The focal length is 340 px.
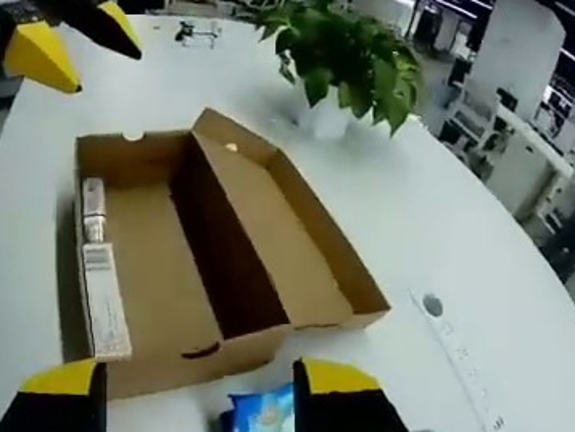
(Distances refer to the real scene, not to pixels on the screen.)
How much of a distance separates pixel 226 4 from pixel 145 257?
5815 millimetres

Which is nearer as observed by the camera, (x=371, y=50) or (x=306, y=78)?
(x=371, y=50)

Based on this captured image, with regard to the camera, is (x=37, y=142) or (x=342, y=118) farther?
(x=342, y=118)

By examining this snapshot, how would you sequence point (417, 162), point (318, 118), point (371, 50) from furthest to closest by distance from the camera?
point (417, 162), point (318, 118), point (371, 50)

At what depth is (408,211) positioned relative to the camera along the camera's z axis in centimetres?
62.8

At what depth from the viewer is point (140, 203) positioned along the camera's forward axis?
41.5 cm

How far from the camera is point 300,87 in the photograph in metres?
0.701

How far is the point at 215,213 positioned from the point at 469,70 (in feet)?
18.604

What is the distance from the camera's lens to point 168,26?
3.979 feet

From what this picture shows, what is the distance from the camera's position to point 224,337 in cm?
32.1

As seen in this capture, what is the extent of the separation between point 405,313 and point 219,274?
258 mm

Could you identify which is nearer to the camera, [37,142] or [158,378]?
[158,378]

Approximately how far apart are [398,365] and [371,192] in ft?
1.127

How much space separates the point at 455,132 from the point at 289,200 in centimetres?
338.3

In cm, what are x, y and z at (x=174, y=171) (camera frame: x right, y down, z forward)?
(-15.5, -6.2, 44.9)

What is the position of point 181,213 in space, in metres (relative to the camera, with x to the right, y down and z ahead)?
(-0.138, -0.003, 0.428)

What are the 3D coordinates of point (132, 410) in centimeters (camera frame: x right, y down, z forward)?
(-12.3, 17.1, 23.6)

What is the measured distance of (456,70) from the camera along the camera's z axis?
4511 millimetres

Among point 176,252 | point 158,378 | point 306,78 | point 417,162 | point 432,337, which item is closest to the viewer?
point 158,378

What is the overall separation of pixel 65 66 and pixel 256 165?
15.52 inches

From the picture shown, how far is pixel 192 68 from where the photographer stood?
86.0 centimetres

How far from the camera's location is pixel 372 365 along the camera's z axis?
35.8 cm

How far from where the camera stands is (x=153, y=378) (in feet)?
0.738
